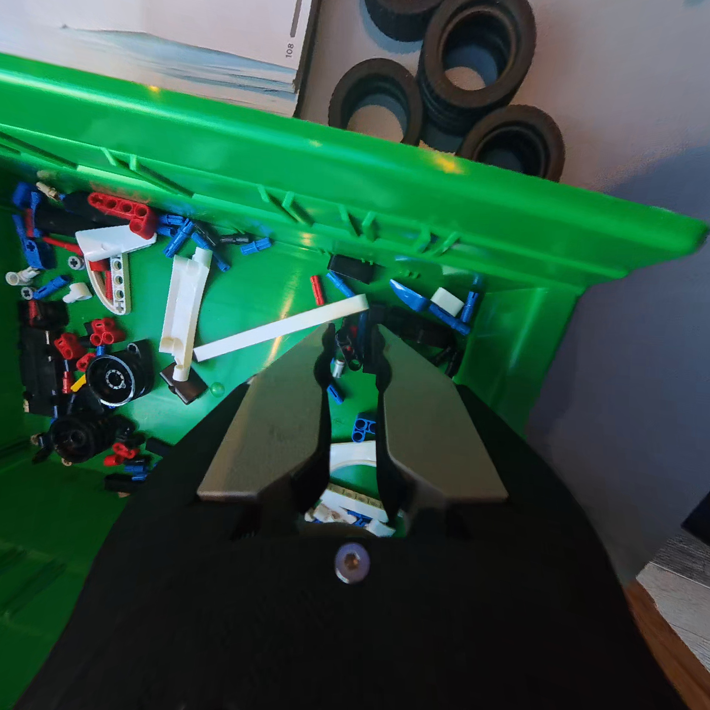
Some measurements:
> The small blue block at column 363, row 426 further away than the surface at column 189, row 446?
yep
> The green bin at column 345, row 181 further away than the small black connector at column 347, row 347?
nope
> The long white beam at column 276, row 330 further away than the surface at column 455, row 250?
yep
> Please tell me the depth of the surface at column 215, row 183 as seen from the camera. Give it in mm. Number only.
91
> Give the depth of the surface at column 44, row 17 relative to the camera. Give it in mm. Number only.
144
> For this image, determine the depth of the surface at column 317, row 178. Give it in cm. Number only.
6.8
